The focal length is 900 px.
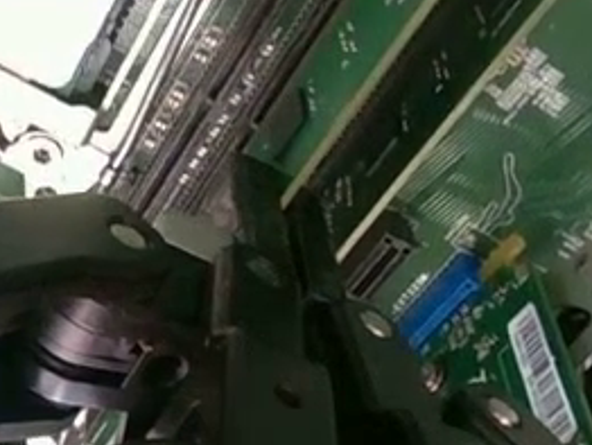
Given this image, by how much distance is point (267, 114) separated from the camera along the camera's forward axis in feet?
0.594

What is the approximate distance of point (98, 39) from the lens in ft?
0.556

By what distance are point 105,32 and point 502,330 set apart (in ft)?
0.312

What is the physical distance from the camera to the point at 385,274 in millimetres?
198

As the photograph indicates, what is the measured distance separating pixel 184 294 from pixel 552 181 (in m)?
0.098

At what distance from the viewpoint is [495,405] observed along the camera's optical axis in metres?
0.125

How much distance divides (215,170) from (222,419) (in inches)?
4.17

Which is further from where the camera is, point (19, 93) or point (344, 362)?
point (19, 93)

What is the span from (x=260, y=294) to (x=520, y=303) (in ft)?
0.226

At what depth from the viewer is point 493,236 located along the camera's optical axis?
0.650ft

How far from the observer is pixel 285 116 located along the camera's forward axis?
0.573 ft

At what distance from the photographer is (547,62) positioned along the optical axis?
17.8 cm

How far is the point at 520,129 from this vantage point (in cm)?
18.5

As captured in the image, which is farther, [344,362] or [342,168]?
[342,168]

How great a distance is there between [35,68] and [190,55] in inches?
1.21

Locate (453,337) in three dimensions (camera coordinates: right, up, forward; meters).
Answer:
(0.032, -0.024, 0.191)

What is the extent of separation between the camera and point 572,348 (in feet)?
0.525

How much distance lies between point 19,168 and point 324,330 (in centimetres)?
8.8

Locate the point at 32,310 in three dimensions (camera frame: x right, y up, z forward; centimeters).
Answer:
(-3.2, -1.1, 10.5)

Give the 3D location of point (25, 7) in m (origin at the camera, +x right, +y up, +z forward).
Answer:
(-0.051, 0.040, 0.165)

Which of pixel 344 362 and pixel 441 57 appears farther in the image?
pixel 441 57
